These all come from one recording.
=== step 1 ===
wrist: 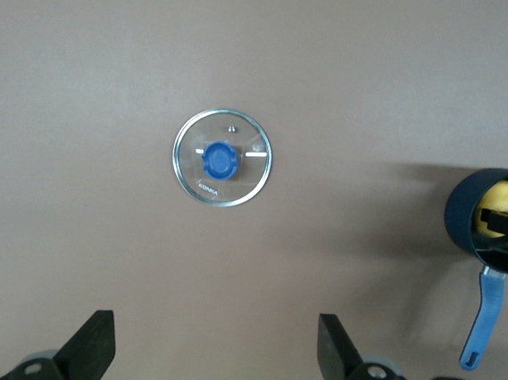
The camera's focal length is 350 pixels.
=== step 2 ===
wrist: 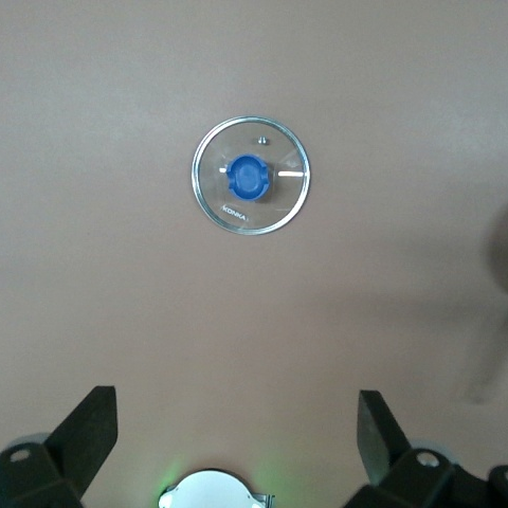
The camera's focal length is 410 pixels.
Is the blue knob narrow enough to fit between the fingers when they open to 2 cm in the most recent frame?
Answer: no
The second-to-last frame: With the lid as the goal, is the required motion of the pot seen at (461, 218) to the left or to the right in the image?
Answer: left
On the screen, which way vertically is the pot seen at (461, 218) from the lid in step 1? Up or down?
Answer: down
